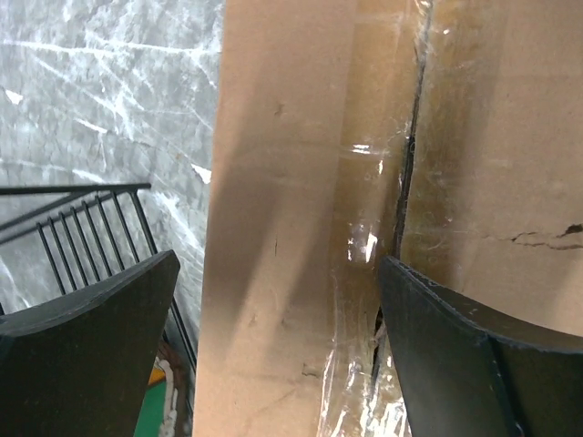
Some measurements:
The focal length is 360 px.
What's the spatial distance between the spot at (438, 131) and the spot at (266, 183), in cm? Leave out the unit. 6.7
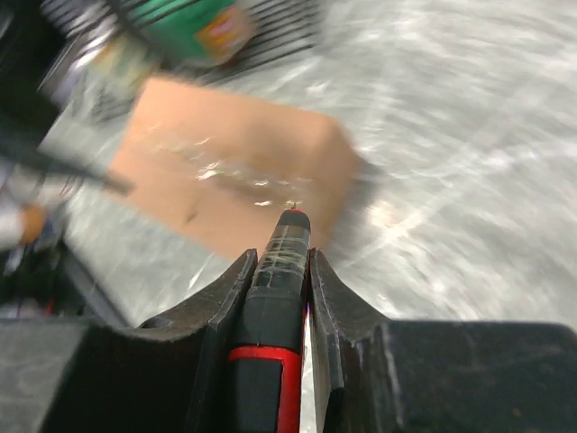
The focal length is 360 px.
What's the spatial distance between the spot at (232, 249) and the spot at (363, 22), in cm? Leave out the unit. 33.4
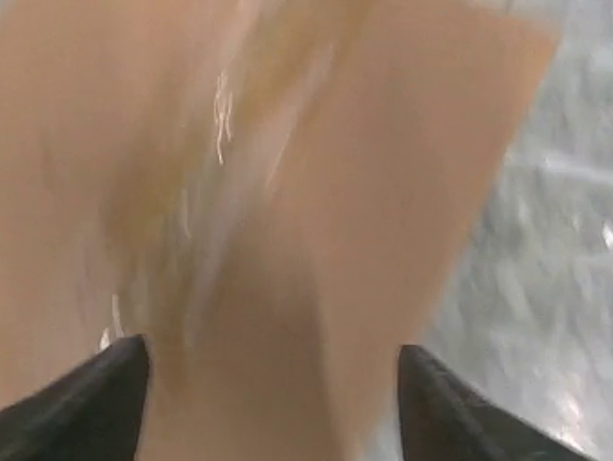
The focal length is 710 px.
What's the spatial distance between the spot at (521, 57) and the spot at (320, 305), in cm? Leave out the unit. 9.4
